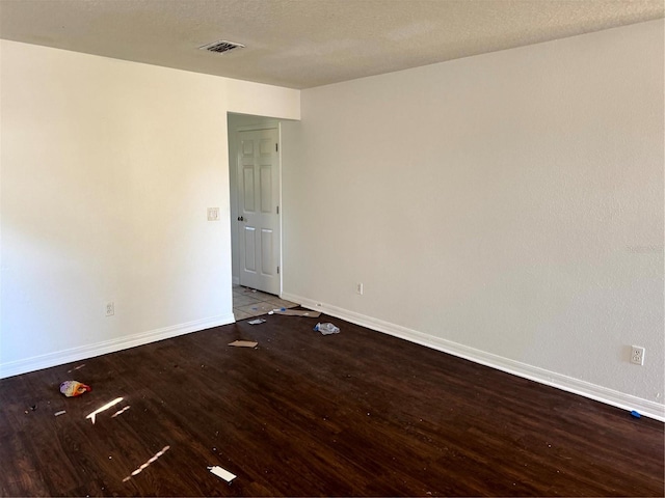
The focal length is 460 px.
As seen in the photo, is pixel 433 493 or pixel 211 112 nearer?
pixel 433 493

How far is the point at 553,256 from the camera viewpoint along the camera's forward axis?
322cm

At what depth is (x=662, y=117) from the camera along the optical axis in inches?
106

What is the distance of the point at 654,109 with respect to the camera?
2725 millimetres

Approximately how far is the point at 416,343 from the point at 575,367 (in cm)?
133

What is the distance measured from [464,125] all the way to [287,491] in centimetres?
289

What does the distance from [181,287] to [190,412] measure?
1.62 meters

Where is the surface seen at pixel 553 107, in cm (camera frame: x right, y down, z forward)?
(152, -97, 313)

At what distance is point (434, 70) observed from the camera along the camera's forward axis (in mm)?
3770

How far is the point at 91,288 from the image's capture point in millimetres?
3740

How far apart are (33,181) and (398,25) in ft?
9.20

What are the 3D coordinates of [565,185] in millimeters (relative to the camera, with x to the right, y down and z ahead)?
(1596, -437, 3117)

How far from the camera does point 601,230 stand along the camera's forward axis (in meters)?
2.98

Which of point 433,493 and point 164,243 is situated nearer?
point 433,493

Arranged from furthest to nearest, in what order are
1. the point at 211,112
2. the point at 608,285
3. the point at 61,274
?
the point at 211,112 → the point at 61,274 → the point at 608,285

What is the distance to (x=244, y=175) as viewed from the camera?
592cm

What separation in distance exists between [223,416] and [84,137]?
7.90 feet

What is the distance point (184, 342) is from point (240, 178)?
2599 mm

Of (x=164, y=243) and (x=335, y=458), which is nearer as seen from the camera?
(x=335, y=458)

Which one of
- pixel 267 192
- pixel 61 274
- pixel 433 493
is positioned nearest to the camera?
pixel 433 493

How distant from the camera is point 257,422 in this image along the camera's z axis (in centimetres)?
278

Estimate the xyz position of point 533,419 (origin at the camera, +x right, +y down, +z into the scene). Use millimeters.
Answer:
(1257, 1069, 2848)

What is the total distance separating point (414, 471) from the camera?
91.9 inches
